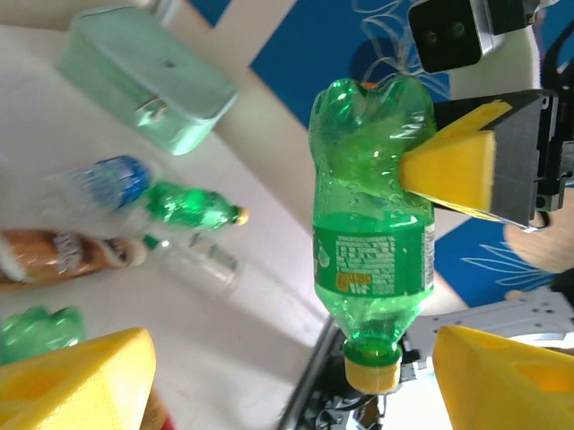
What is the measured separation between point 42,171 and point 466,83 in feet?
1.548

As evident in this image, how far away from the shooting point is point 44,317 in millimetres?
296

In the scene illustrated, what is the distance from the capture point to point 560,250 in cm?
63.7

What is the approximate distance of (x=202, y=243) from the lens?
45.7 cm

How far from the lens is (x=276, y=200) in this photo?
751 mm

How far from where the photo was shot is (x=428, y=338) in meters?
0.448

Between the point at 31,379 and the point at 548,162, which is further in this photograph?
the point at 548,162

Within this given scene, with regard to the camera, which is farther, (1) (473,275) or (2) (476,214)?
(1) (473,275)

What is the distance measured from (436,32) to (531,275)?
65.4 centimetres

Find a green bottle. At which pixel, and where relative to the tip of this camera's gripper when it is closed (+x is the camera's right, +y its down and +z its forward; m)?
[373, 233], offset (0.037, -0.026, 0.067)

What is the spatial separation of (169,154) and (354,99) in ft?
1.700

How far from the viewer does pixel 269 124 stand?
30.74 inches

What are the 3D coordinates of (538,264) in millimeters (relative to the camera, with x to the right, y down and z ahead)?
(477, 96, 664)

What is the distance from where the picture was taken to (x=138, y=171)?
457 mm

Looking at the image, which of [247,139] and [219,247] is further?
[247,139]

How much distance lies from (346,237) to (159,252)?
36.6 centimetres

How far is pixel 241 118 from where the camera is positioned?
802 mm

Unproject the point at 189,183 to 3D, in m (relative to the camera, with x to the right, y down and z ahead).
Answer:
(-0.167, -0.054, 0.604)
